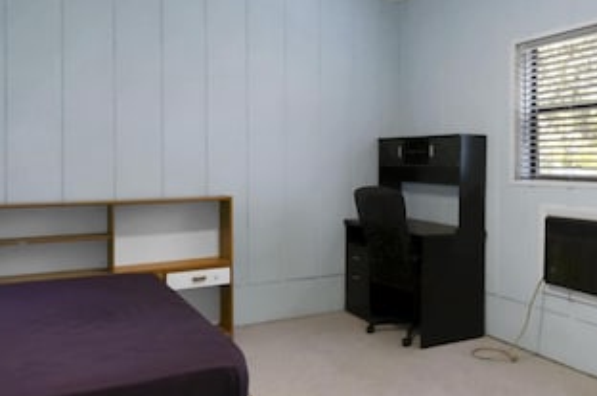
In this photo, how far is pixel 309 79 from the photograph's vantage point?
14.3 feet

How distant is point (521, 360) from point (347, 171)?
6.52ft

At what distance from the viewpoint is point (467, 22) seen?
12.7 feet

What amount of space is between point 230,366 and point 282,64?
2859mm

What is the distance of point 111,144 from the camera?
3819 millimetres

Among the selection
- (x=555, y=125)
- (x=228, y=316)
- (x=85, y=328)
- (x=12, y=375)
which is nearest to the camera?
(x=12, y=375)

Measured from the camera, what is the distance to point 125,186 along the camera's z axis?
3864 mm

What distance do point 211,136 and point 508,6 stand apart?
229 centimetres

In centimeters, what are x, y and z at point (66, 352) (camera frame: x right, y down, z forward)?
(-81, 54, 207)

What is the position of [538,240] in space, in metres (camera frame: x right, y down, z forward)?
(1.52, 0.26, 3.32)

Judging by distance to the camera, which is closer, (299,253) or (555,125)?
(555,125)

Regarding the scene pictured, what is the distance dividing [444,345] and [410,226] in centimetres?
86

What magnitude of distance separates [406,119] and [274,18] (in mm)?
1393

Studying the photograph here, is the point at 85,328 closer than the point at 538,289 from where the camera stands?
Yes

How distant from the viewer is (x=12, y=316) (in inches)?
101

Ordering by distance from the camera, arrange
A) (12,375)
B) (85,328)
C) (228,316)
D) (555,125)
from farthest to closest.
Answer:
(228,316) → (555,125) → (85,328) → (12,375)

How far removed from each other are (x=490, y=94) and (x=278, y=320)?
91.4 inches

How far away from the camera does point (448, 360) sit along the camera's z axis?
11.0ft

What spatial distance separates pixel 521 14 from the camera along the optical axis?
11.1ft

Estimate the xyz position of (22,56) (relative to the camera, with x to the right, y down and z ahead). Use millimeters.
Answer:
(-1721, -905, 3575)

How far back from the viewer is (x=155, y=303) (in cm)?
276

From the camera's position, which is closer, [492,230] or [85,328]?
[85,328]

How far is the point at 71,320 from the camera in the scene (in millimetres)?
2502
